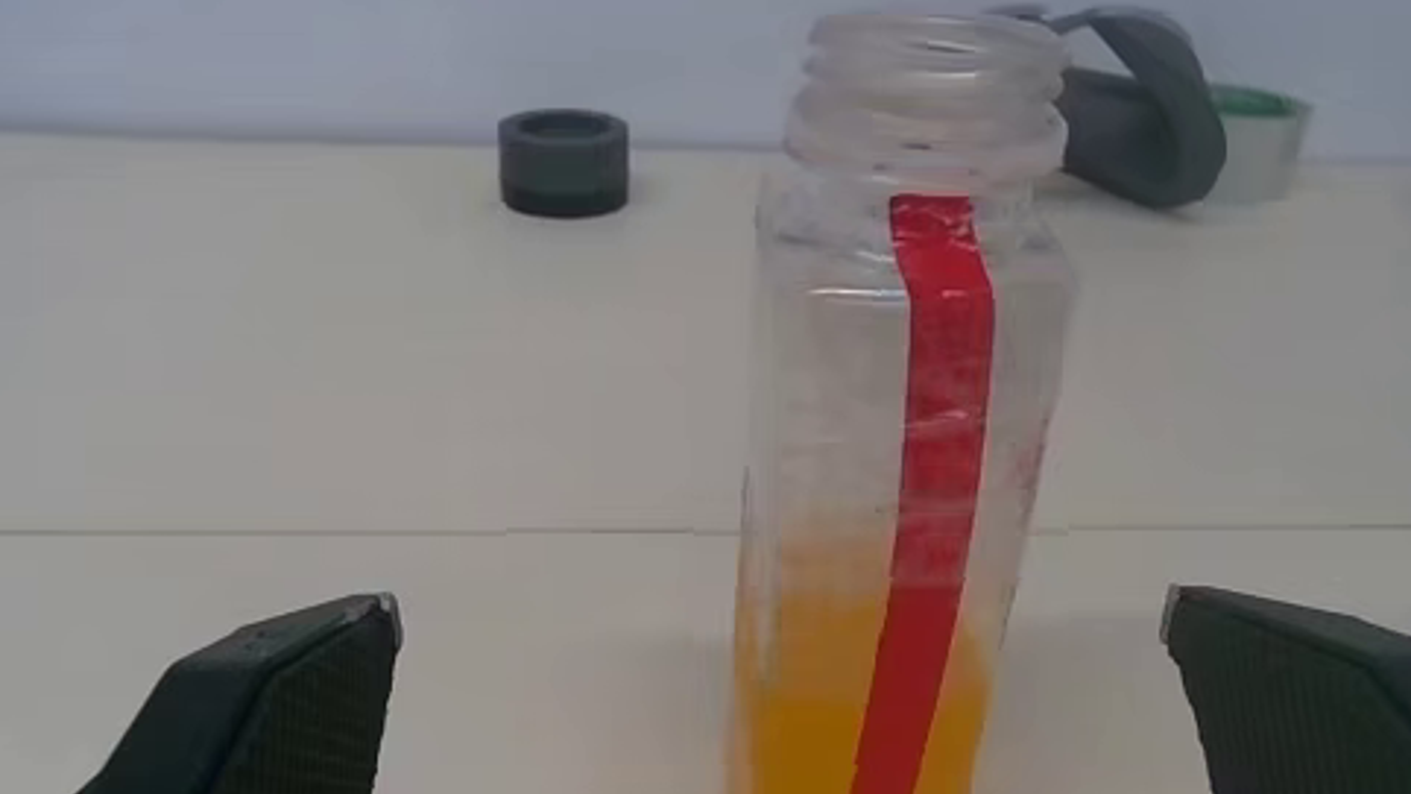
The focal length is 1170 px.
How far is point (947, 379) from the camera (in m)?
0.153
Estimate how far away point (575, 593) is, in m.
0.296
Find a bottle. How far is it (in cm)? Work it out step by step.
Position in the image: (900, 473)
Edges: (749, 459), (1038, 475)
Apparent size = sqrt((1038 - 749)^2 + (475 - 459)^2) = 289 px
Physical size: about 4.1 cm
Depth = focal length * physical size / apparent size = 1170 * 4.1 / 289 = 16.6 cm
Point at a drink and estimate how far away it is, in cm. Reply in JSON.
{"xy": [870, 766], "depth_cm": 18.8}
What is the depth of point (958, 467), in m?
0.160
